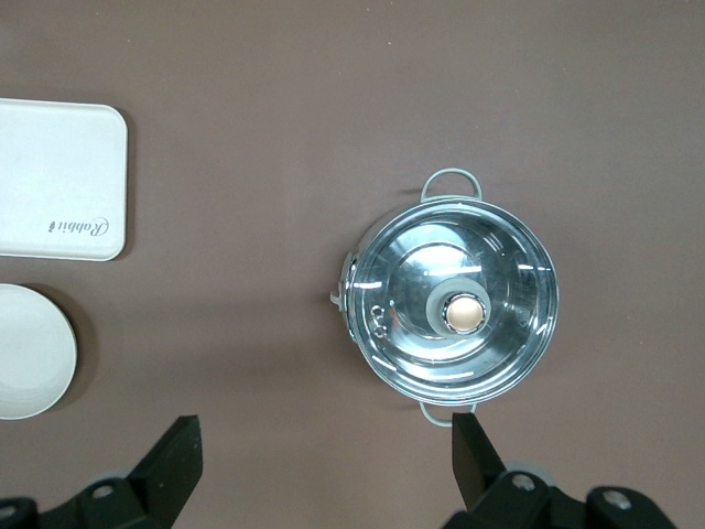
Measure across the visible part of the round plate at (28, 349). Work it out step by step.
Real size ≈ 17.7 cm
Edge pixels: (39, 293), (39, 413)
Size in pixels = 413 − 293 = 120 px
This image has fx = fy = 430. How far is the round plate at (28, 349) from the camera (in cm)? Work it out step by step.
Distance from the camera = focal length × real size / size in pixels = 430 × 17.7 / 120 = 63.4 cm
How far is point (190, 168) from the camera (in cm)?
60.7
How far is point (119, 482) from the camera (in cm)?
10.9
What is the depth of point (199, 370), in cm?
63.2
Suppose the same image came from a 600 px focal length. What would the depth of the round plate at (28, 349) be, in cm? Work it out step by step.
Distance from the camera = focal length × real size / size in pixels = 600 × 17.7 / 120 = 88.5 cm
